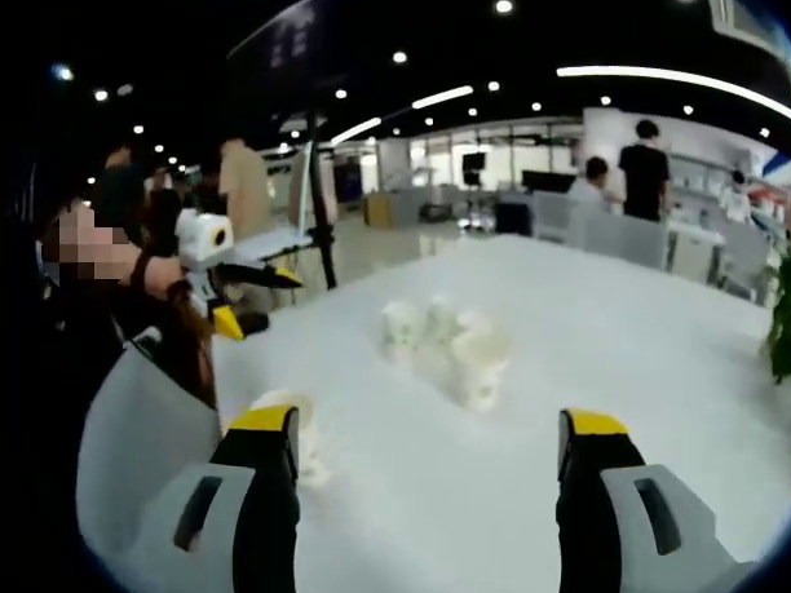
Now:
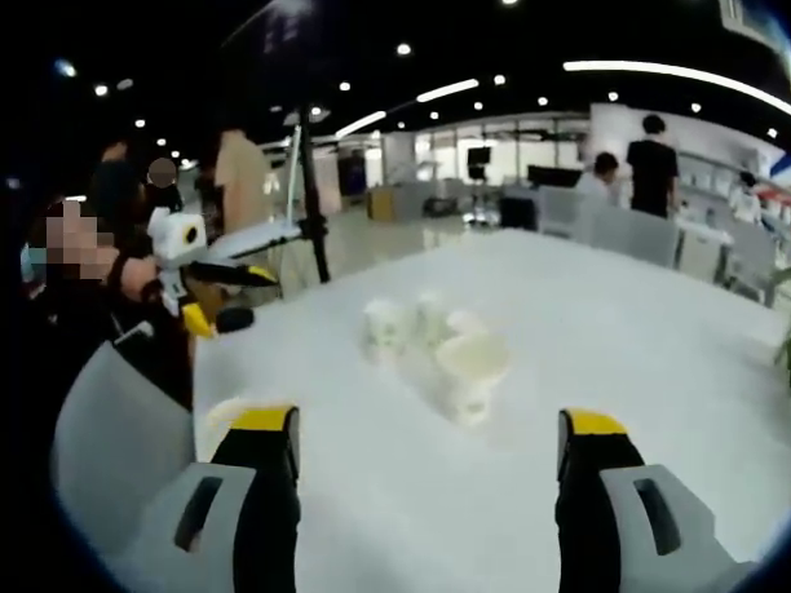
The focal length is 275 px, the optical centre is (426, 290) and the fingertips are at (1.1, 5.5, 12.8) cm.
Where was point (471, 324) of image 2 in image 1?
[478, 322]
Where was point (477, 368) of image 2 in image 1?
[486, 358]
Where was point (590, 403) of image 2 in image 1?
[589, 402]
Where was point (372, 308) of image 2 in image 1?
[390, 309]
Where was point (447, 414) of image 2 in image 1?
[459, 401]
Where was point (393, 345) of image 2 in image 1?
[409, 344]
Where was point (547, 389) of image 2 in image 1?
[546, 380]
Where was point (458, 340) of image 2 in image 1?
[465, 336]
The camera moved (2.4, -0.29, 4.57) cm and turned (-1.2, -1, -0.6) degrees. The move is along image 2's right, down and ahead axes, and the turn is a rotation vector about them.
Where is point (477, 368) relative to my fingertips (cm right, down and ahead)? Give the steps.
In image 1: (486, 358)
Lens distortion: small
Corrected for the turn = (486, 358) rotated by (1.2, 1, 0.6) degrees = (490, 353)
Parallax in y = 353 - 368 = -15 px
Pixels from centre = 353 - 290 = 63 px
Depth = (focal length × move down - pixels from centre × move ahead) / parallax = (275 × (-0.29) - 63 × 4.57) / (-15) = (-79.75 - 287.91) / (-15) = -367.66 / (-15) = 24.5 cm
Right of the camera ≈ 4.8 cm
Down from the camera ≈ 7.3 cm
Offset = (right, down, depth) - fingertips = (4.8, 7.3, 24.5) - (1.1, 5.5, 12.8) = (3.7, 1.8, 11.7) cm
If I closed now, would that point be between the fingertips? no
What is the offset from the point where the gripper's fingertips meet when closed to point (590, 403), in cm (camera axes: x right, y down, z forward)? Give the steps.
In image 1: (589, 402)
Lens distortion: too large to triangulate
Depth ≈ 27.9 cm
Right of the camera ≈ 20.5 cm
Down from the camera ≈ 14.2 cm
Offset = (right, down, depth) - fingertips = (20.5, 14.2, 27.9) - (1.1, 5.5, 12.8) = (19.4, 8.7, 15.1) cm
If I closed now, would that point be between the fingertips? no
